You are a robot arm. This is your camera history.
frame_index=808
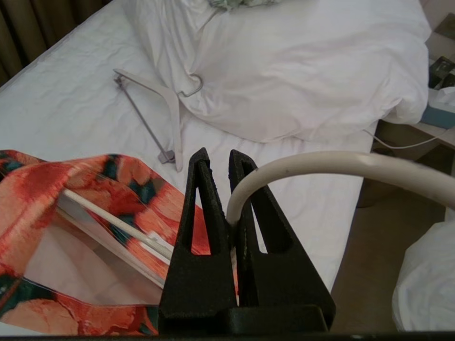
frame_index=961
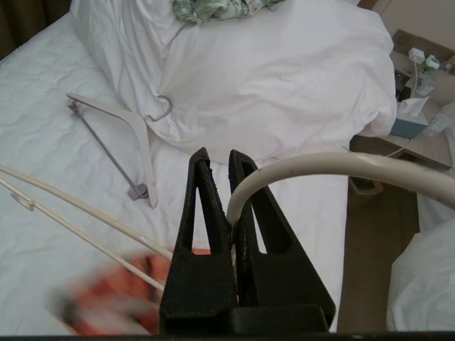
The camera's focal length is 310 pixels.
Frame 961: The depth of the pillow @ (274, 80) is 84 centimetres.
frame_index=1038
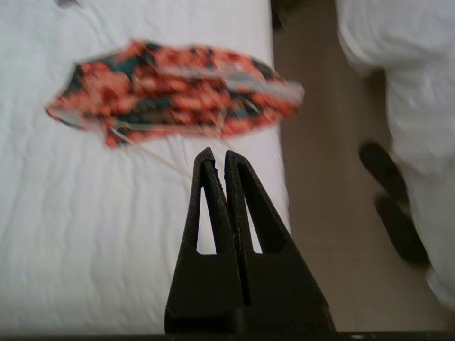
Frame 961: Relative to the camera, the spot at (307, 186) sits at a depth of 97 centimetres.
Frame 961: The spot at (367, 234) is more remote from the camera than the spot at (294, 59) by 80 centimetres.
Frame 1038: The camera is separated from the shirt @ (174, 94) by 65 centimetres.
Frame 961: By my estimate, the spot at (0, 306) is 56 centimetres from the camera.
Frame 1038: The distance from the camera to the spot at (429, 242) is 88 centimetres.
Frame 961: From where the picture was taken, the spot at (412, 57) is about 145 centimetres away.
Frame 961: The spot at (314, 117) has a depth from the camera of 90 centimetres.
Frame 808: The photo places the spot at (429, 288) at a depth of 104 centimetres.
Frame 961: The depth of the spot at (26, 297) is 58 centimetres.
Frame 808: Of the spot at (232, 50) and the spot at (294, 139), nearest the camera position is the spot at (232, 50).
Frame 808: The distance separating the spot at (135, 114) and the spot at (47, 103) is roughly 28 centimetres.
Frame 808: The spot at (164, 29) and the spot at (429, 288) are 122 centimetres apart.
